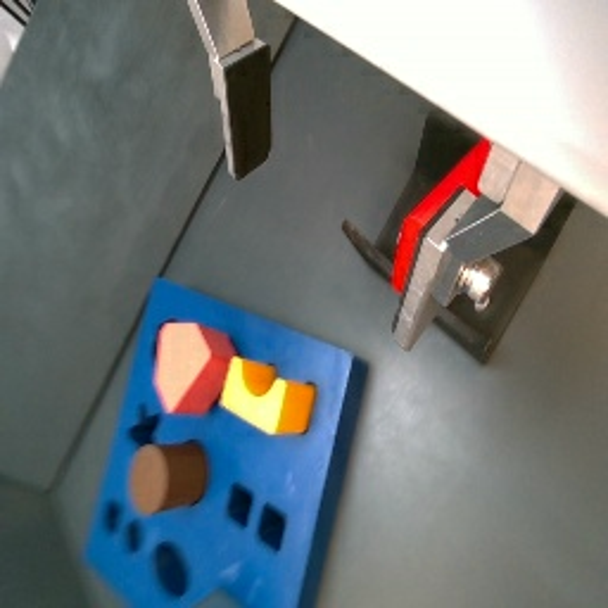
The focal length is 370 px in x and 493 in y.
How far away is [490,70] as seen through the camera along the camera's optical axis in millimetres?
63

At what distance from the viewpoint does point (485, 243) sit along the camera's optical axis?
0.10 metres

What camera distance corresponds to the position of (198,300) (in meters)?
0.36

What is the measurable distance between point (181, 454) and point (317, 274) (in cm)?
17.5

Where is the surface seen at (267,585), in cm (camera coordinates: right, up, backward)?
(-2.3, -16.3, -28.9)

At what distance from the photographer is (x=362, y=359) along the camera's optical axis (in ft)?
1.09

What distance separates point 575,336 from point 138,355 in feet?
1.27

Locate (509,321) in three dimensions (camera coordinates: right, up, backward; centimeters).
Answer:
(16.6, -0.9, -28.8)

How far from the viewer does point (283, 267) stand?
38.7 centimetres

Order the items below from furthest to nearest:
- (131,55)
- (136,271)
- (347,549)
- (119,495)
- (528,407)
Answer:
(136,271)
(131,55)
(119,495)
(347,549)
(528,407)

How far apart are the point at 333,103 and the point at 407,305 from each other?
0.32m

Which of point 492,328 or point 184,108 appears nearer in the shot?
point 492,328

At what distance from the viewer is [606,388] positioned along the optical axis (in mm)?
258

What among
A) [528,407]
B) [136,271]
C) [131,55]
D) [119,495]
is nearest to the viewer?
[528,407]

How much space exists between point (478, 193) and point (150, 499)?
0.29m

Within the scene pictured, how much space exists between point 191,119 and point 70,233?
16.8cm

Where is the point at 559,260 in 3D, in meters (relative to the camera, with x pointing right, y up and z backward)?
(0.201, 0.027, -0.282)

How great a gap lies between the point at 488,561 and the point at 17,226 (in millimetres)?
511

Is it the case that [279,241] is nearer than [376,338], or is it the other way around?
[376,338]

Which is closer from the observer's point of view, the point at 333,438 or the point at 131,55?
the point at 333,438

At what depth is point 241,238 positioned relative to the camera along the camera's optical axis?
1.365ft

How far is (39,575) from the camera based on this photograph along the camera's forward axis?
0.41 m

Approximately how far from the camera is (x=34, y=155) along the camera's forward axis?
15.52 inches
